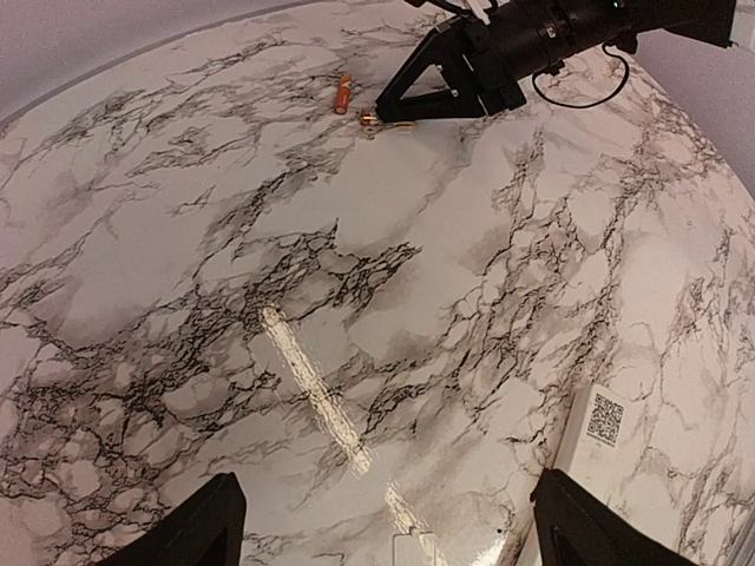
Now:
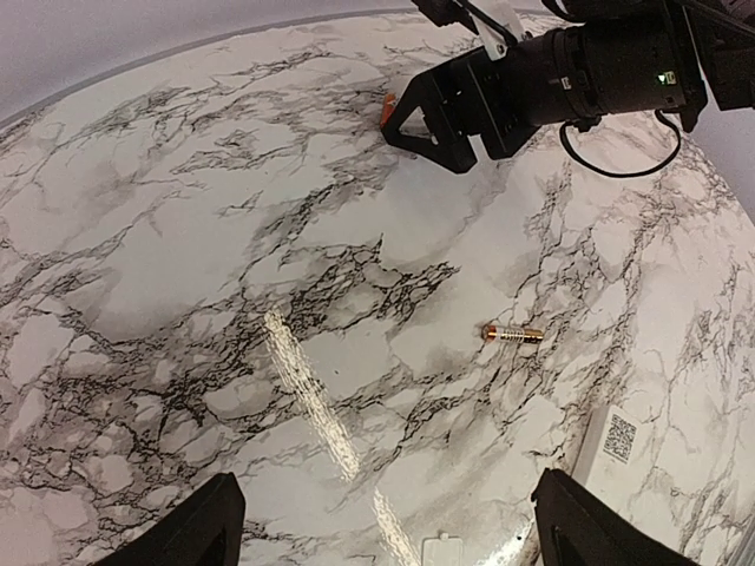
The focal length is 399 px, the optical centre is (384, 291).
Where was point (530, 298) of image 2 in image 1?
[500, 275]
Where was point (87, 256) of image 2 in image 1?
[50, 266]
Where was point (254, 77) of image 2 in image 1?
[207, 73]
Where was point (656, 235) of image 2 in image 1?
[639, 201]
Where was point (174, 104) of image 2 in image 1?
[129, 108]
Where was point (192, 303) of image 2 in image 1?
[148, 304]
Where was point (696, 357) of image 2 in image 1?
[689, 328]
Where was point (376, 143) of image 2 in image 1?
[331, 126]
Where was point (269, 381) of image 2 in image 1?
[225, 378]
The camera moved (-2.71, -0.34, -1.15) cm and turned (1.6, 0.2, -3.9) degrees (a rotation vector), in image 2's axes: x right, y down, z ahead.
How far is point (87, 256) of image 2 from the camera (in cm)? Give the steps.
Same point in image 1: (50, 266)
Lens distortion: too large to triangulate
Estimated depth ~ 21.8 cm
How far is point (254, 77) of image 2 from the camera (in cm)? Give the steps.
Same point in image 1: (207, 73)
Lens distortion: too large to triangulate
Estimated depth ~ 31.2 cm
